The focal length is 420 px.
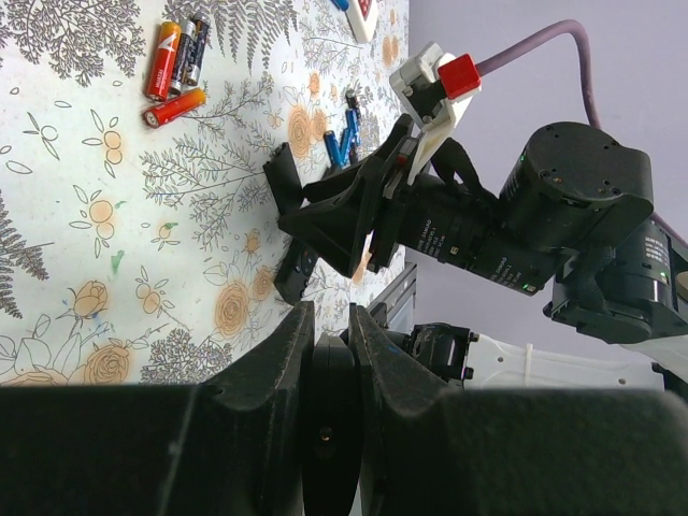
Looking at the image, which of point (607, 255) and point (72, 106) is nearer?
point (72, 106)

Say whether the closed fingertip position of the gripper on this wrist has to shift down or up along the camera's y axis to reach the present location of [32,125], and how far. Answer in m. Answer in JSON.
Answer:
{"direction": "up", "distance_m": 0.076}

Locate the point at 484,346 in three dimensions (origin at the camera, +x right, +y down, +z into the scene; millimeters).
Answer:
(175, 100, 495)

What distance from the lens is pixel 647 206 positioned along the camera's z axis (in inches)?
8.51

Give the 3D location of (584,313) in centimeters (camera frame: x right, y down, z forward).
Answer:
(16.2, 3.3, 27.2)

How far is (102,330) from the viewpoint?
215 mm

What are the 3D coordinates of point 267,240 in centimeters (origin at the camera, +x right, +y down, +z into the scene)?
(-5.6, -1.8, 34.9)

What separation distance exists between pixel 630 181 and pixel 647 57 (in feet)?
1.750

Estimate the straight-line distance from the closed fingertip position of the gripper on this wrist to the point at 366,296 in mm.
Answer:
443

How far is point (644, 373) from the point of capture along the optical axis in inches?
16.96

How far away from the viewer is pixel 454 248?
296 mm

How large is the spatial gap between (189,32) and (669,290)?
13.22 inches

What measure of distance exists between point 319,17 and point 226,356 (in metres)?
0.319

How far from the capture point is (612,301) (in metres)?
0.272

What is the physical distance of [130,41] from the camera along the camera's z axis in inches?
8.47

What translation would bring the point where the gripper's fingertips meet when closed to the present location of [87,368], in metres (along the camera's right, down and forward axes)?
(-0.123, 0.035, 0.060)

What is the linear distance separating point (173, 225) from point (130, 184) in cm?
3.8

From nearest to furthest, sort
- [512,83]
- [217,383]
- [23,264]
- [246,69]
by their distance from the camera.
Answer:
[217,383], [23,264], [246,69], [512,83]

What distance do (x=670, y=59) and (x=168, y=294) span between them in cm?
72.0

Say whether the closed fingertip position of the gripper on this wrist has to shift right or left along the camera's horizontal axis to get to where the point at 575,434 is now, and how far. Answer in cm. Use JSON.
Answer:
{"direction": "right", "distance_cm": 2.0}

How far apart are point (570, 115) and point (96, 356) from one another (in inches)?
27.73

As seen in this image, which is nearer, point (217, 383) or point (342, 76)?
point (217, 383)

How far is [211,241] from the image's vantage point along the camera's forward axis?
0.286 m

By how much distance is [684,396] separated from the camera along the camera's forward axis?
0.408m

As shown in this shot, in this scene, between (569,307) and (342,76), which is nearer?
(569,307)

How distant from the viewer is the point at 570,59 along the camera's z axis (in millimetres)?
627

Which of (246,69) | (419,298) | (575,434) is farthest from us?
(419,298)
